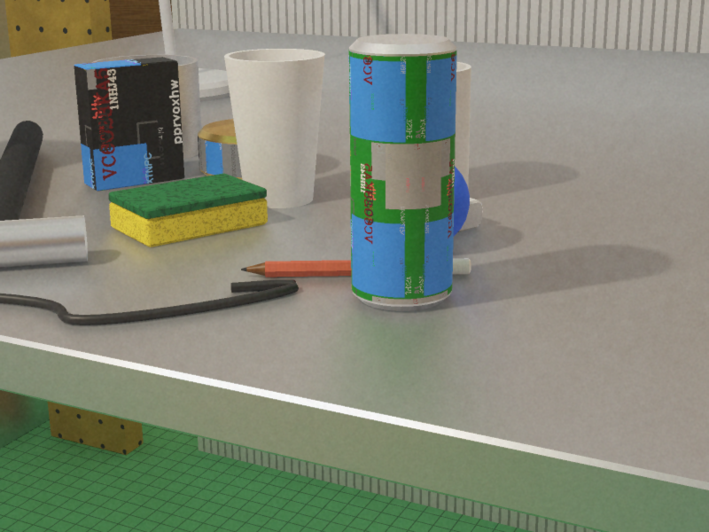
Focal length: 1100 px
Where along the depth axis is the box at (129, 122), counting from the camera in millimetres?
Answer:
Around 799 mm
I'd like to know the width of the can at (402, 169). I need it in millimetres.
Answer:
Around 52 mm
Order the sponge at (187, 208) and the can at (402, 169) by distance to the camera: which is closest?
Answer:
The can
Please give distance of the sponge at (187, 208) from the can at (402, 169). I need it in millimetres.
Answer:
Around 190 mm
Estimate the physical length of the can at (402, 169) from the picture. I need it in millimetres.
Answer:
Around 137 mm
